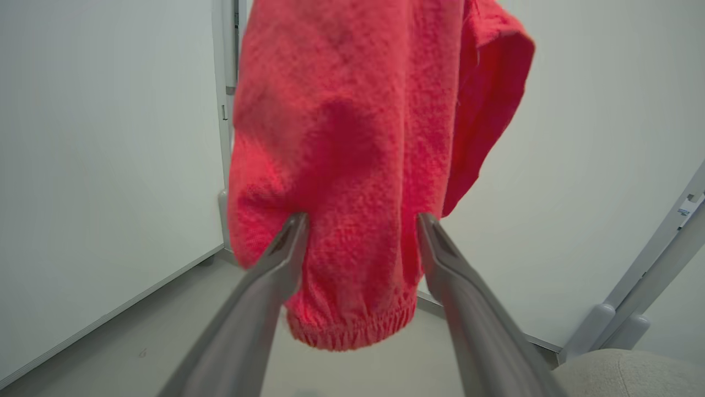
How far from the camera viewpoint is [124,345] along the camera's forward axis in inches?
21.96

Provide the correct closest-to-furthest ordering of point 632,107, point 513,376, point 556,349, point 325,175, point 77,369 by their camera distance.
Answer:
point 513,376, point 325,175, point 632,107, point 77,369, point 556,349

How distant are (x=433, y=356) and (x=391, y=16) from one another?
2.401ft

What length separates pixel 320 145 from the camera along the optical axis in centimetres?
10.1

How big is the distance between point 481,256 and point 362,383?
1.255 feet

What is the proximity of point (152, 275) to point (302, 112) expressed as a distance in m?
0.688

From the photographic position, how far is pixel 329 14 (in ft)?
0.299

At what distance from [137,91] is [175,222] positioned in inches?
11.33

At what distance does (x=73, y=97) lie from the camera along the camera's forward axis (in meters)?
0.380

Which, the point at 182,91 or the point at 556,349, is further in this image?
the point at 556,349

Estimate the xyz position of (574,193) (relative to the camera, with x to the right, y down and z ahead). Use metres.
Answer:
(0.426, -0.008, 0.505)

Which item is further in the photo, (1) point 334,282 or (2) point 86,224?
(2) point 86,224

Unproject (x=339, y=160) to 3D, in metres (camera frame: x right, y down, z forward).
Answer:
(-0.005, -0.014, 0.103)

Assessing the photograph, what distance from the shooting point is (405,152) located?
0.117 metres

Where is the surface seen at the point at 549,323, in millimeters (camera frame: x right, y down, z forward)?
(459, 291, 610)

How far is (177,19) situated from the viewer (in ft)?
1.558

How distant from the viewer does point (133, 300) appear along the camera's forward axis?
1.866 feet

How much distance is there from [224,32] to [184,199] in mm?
385

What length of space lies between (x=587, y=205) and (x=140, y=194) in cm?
86.6

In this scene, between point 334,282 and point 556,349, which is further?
point 556,349

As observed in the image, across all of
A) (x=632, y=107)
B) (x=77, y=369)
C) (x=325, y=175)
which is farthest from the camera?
(x=77, y=369)

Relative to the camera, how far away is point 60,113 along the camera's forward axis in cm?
37.2

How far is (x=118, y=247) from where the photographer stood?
0.509 metres
